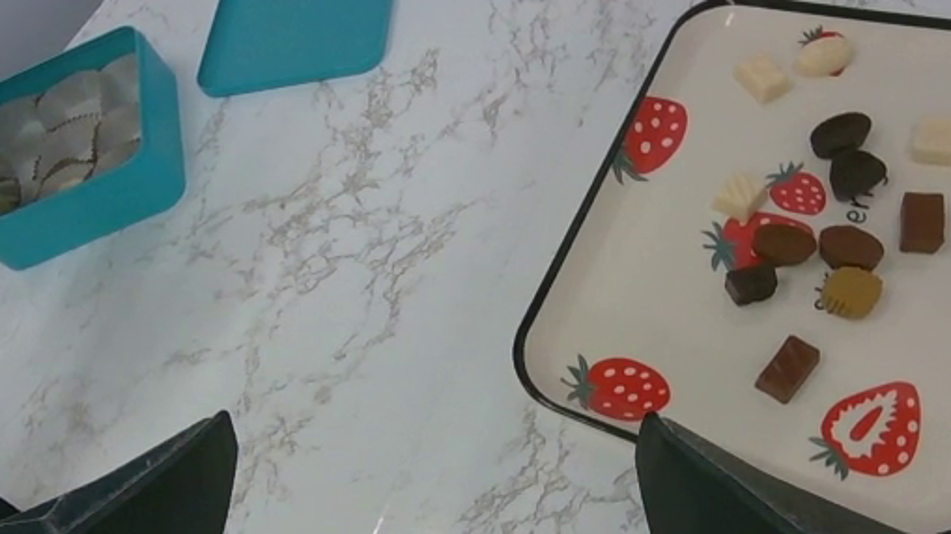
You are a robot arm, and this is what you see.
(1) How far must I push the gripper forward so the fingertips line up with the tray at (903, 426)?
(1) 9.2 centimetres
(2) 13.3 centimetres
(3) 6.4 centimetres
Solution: 2
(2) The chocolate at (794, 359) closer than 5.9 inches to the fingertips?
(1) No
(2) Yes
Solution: 1
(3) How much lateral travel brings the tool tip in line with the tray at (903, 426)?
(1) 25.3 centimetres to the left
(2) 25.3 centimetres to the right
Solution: 2
